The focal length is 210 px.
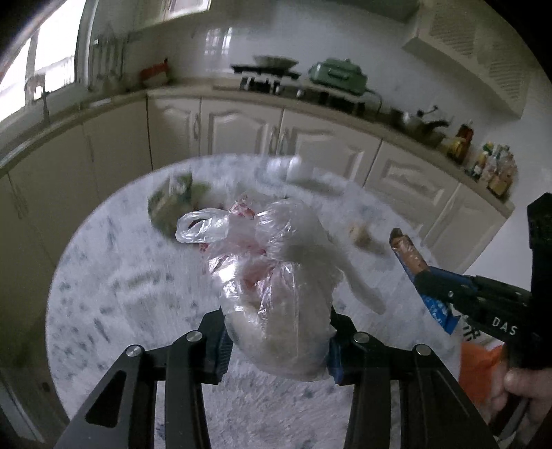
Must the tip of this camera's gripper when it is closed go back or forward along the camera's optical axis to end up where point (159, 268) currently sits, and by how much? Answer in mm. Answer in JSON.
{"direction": "forward", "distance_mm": 105}

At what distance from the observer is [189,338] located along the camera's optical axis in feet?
0.25

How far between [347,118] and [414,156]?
0.32m

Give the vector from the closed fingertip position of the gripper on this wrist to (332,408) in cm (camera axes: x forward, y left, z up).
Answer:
(2.4, -4.6, -11.0)

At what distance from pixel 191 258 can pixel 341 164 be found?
32.31 inches

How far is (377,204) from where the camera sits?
43.0 cm

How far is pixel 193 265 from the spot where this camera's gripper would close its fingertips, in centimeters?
15.8

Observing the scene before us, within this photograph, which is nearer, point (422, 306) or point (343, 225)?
point (422, 306)

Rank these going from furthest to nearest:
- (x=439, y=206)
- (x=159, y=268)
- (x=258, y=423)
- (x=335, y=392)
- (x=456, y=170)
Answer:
(x=439, y=206) → (x=456, y=170) → (x=159, y=268) → (x=335, y=392) → (x=258, y=423)

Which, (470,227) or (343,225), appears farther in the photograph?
(470,227)

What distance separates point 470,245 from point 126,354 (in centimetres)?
136.0

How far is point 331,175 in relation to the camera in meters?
0.49

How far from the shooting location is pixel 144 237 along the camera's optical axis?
26.4 cm

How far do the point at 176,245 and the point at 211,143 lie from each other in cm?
92.8

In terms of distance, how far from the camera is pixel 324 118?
0.78m

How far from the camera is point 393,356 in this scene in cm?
7.0

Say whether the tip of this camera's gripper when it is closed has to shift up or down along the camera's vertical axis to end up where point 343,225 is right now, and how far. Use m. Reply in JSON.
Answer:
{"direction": "up", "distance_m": 0.067}

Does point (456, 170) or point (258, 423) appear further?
point (456, 170)

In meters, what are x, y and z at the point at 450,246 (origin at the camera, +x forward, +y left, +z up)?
(0.935, -0.906, -0.007)

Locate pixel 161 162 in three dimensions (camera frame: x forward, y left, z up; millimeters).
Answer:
(1186, 748, 518)

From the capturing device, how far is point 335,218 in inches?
14.37

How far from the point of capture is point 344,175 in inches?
36.24

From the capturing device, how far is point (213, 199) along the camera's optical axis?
320mm

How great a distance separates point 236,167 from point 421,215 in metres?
0.89

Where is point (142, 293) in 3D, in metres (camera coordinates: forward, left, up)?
(0.206, 0.152, -0.053)

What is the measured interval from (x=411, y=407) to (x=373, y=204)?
424 mm

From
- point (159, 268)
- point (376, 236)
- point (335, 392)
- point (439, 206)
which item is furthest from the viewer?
point (439, 206)
